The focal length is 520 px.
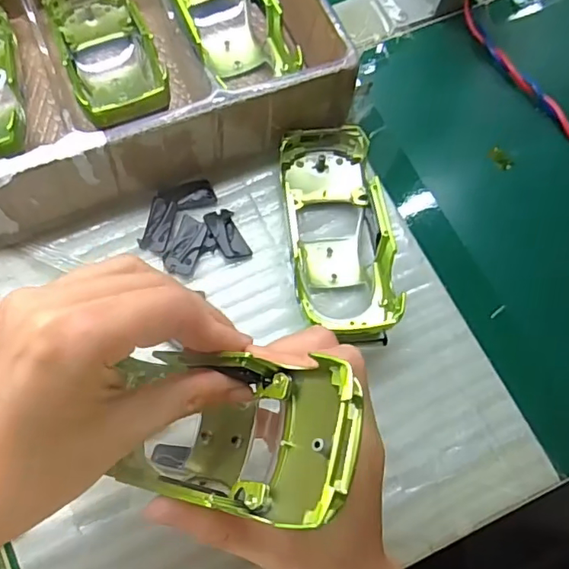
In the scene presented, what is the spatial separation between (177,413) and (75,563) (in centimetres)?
13.4

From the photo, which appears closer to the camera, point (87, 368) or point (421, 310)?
point (87, 368)

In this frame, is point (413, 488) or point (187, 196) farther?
point (187, 196)

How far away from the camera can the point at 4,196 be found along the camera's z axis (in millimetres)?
268

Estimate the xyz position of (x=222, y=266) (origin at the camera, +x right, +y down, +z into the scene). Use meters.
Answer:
(-0.038, -0.009, 0.308)

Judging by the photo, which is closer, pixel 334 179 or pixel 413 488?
pixel 413 488

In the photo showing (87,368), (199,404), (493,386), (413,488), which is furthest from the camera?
(493,386)

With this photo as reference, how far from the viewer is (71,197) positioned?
0.957 ft

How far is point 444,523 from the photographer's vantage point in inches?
10.55

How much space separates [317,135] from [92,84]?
14.4cm

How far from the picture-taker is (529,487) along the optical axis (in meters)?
0.28

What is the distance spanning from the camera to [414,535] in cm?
26.1

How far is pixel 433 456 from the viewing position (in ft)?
0.92

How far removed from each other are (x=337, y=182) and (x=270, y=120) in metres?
0.05

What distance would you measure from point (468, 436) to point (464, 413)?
13 millimetres

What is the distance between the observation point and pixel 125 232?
0.31m

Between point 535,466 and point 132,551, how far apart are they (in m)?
0.22

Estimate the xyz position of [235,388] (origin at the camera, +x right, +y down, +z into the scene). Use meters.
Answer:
(-0.018, 0.039, 0.184)

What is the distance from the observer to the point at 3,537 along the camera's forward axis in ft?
0.49

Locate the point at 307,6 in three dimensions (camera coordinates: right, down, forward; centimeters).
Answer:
(1.1, -16.2, 33.9)

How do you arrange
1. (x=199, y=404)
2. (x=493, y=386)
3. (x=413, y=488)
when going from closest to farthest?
(x=199, y=404)
(x=413, y=488)
(x=493, y=386)

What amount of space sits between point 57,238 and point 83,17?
6.12 inches

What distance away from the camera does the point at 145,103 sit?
289 millimetres
